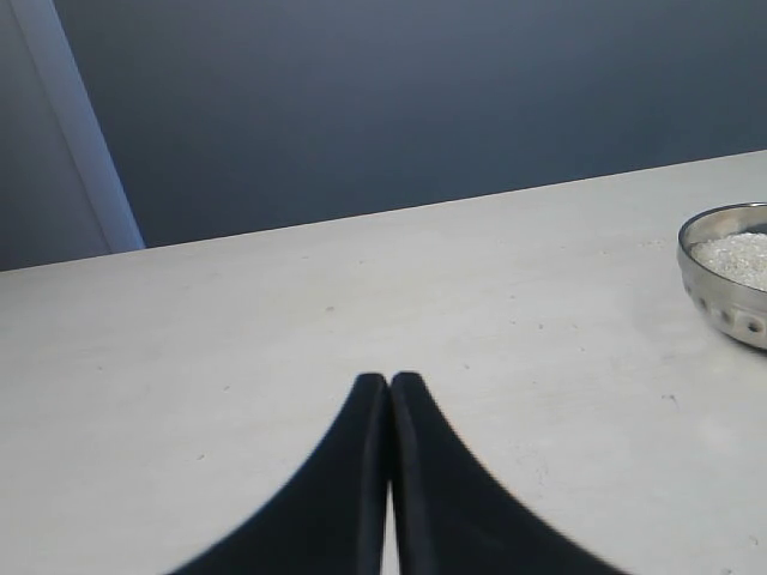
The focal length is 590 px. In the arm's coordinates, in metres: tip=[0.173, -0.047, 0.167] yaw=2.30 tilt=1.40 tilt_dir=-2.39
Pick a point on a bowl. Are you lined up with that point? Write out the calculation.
Bowl: at (719, 301)
Going straight down, the gripper lands: below the image
Gap right in the image ~ 0.210 m
Gap up in the image ~ 0.246 m
Image right, in the arm's axes = (cos(yaw), sin(yaw)) = (cos(2.30), sin(2.30)) = (-0.666, 0.746)
Image up, in the arm's axes = (-sin(yaw), cos(yaw)) = (-0.746, -0.666)
Move = gap right * image right + gap up * image up = 0.210 * (-0.666, 0.746) + 0.246 * (-0.746, -0.666) = (-0.323, -0.007) m
New position = tip + move = (0.173, -0.047) + (-0.323, -0.007) = (-0.150, -0.054) m
Length of the move = sqrt((-0.323)**2 + (-0.007)**2) = 0.323 m
Lined up (within 0.02 m)? 0.323 >= 0.02, so no
